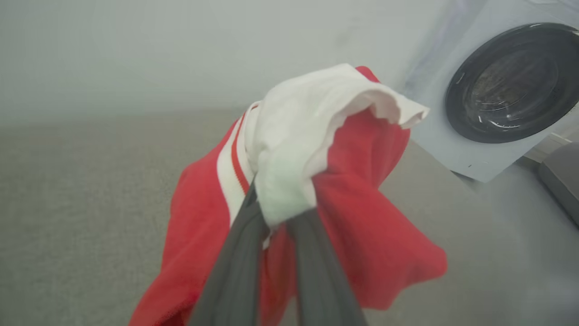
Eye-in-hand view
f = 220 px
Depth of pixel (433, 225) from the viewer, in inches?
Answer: 13.3 in
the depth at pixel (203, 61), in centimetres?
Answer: 49.2 cm
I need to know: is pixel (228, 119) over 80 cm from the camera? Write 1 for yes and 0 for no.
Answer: 0
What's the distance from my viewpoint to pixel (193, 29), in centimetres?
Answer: 44.1 cm
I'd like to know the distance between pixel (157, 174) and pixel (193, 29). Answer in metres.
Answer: 0.334 m
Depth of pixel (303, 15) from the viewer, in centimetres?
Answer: 54.1 cm
